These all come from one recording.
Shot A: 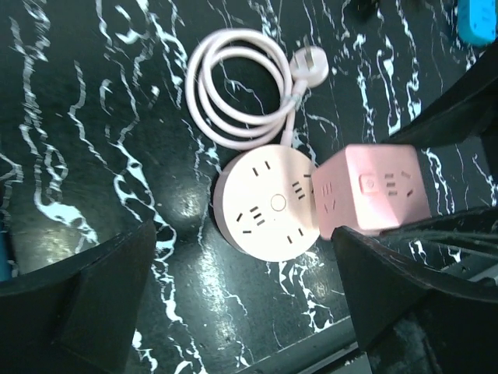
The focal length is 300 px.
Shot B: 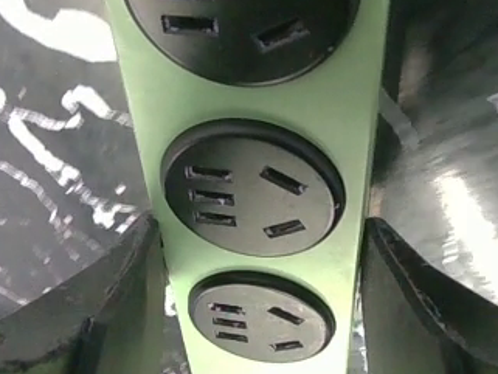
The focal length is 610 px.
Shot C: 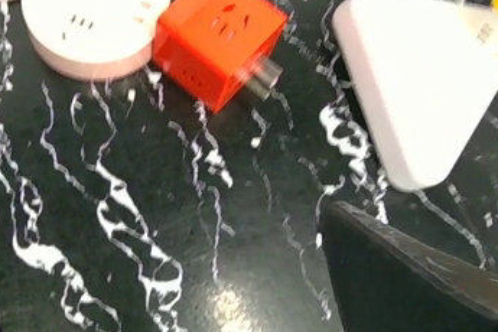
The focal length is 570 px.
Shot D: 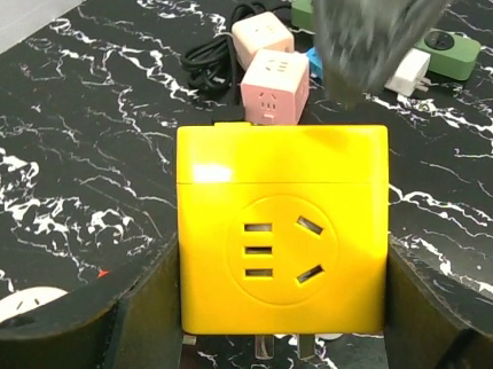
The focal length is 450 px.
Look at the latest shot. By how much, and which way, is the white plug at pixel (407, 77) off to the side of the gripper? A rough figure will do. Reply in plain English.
129 mm to the right to line up with the white plug at pixel (407, 77).
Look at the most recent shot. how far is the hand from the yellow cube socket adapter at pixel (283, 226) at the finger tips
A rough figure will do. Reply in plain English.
I'd put it at 26 mm.
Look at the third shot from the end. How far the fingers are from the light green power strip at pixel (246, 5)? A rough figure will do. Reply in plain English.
It measures 70 mm.
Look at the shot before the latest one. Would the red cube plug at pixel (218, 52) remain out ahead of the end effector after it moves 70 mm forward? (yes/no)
Yes.
